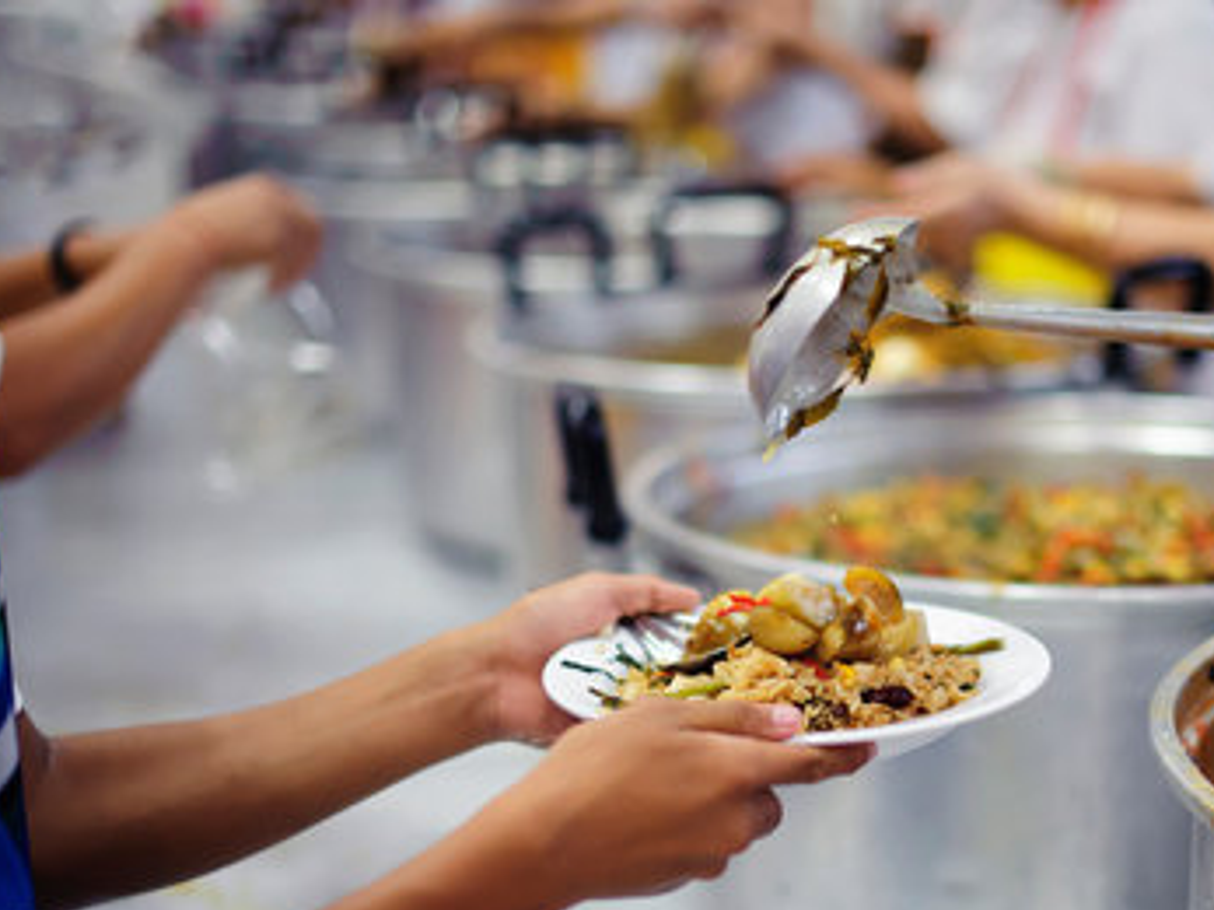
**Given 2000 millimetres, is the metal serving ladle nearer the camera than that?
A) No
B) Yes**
B

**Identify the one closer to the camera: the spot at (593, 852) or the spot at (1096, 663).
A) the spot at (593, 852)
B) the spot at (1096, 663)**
A

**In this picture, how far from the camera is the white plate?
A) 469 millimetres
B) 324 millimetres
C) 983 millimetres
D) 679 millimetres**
C

